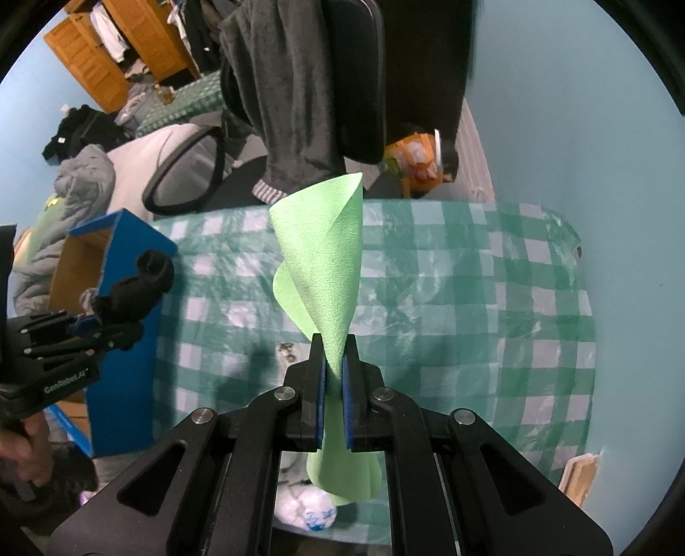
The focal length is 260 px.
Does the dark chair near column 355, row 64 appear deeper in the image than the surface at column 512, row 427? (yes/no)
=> Yes
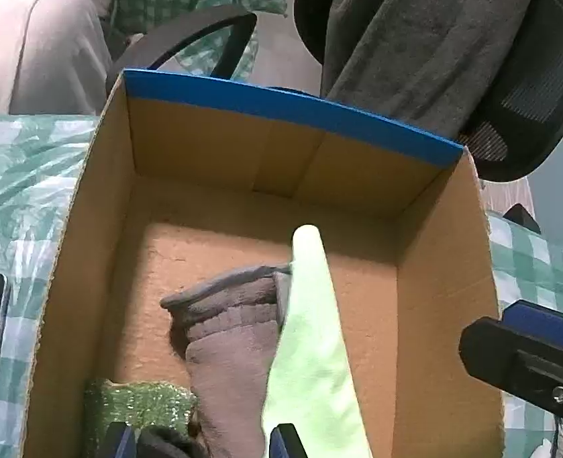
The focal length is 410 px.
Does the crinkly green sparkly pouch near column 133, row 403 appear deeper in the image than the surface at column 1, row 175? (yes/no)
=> No
